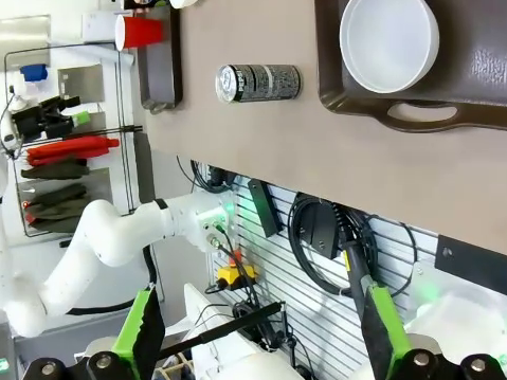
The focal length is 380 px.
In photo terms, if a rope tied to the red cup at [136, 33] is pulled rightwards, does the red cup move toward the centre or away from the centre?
Toward the centre.
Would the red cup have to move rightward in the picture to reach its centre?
Yes.
